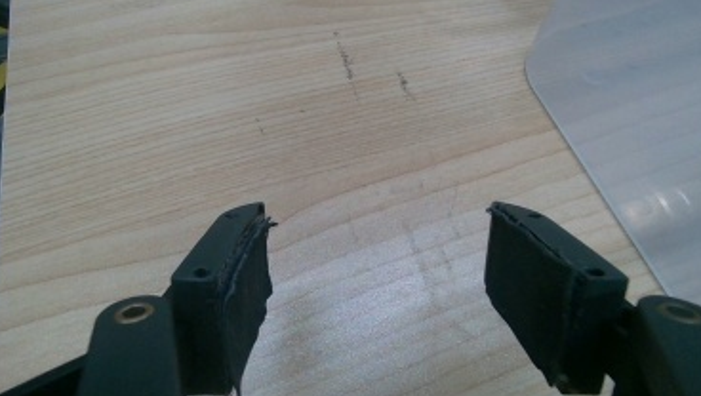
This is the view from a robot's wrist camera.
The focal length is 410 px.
Prompt: Between point x=467, y=6 and the bare wooden worktop seen at x=220, y=124, what's the distance (millimeters)? No need to be exact.
Response: 128

Prompt: Compute the depth of the bare wooden worktop seen at x=220, y=124 in camera coordinates. [millimeters] No need to be exact.
Response: 171

Prompt: Point x=553, y=356 closer than 200 mm to the lens? Return a boolean.
Response: true

Prompt: Would you say point x=587, y=105 or point x=260, y=63 is farther from the camera?
Response: point x=260, y=63

Prompt: I want to know how far point x=547, y=54 is from the camera. [millimeters] No need to be exact.
Response: 167

